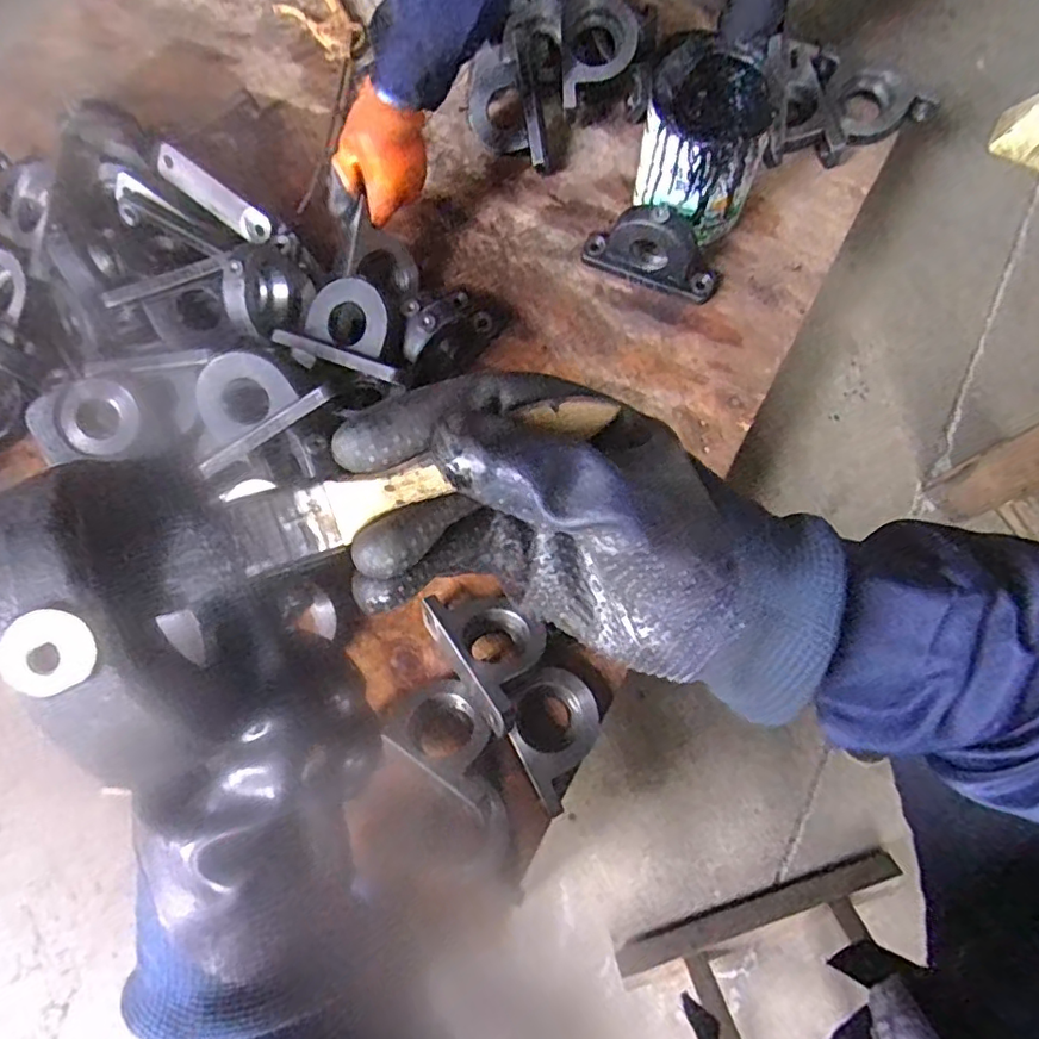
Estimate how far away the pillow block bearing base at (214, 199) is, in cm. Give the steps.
Edge pixels: (157, 152), (270, 238)
True size ~ 15.9 cm
Apparent size = sqrt((270 - 157)**2 + (238 - 152)**2) = 142 px
Focal length ~ 670 px
Depth = focal length * true size / apparent size = 670 * 15.9 / 142 = 75.0 cm
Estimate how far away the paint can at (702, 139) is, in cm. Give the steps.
Edge pixels: (746, 49), (697, 241)
True size ~ 21.0 cm
Apparent size = sqrt((746 - 697)**2 + (241 - 49)**2) = 198 px
Depth = focal length * true size / apparent size = 670 * 21.0 / 198 = 71.1 cm
